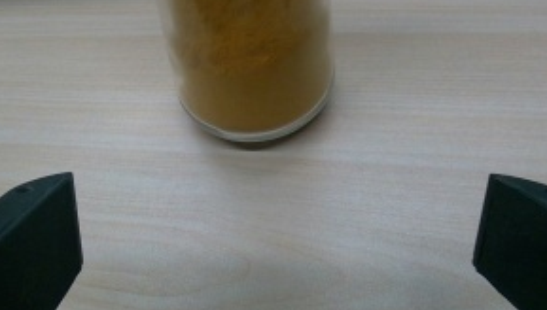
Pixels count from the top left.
Depth estimate for the spot at [267, 242], please.
Around 5.3 inches
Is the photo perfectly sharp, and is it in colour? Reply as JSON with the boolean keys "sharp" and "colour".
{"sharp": false, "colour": true}
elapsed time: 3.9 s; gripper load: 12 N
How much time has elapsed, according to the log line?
3.9 s
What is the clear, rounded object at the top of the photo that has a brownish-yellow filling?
a container of powder
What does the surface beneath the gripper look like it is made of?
pale wood with a light grain
Estimate how far from the lens the spot near [254, 135] is.
Around 5.9 inches
Who is nearer to the camera, the spot at [59, 142] or the spot at [282, 225]?
The spot at [282, 225]
Does the camera see the spot at [373, 116] from a shorter distance than the spot at [271, 82]? True or false?
False
